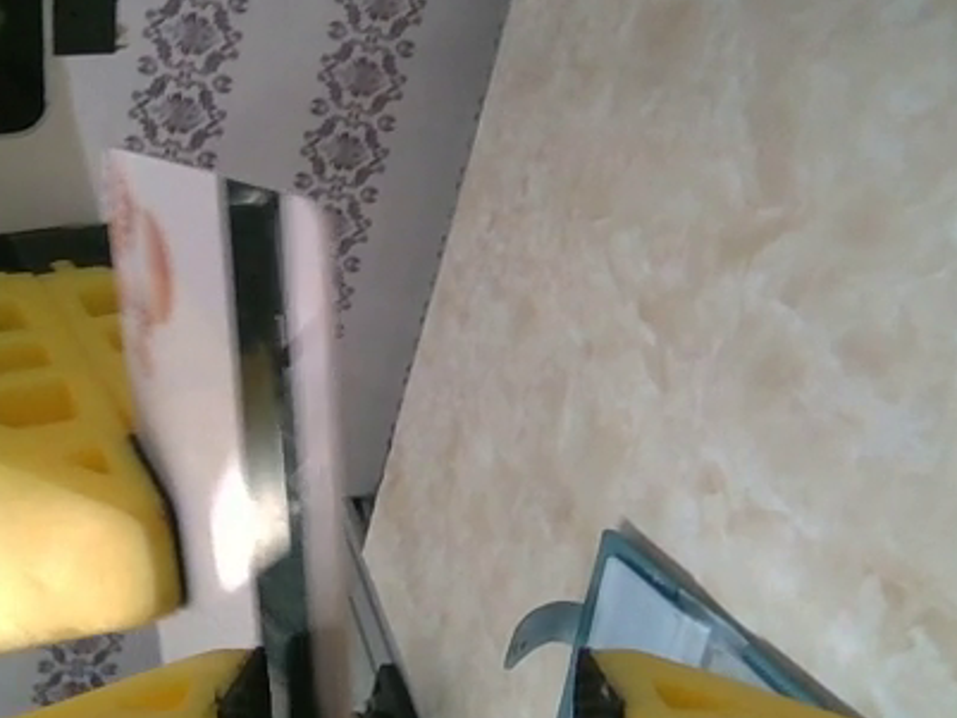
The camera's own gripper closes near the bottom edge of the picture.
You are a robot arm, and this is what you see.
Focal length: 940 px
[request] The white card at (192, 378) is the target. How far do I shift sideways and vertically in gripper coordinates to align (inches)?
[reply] left by 0.9 in / up by 1.1 in
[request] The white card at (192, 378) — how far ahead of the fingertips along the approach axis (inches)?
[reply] 0.7 in
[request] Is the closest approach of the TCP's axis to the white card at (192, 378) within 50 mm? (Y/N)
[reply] Y
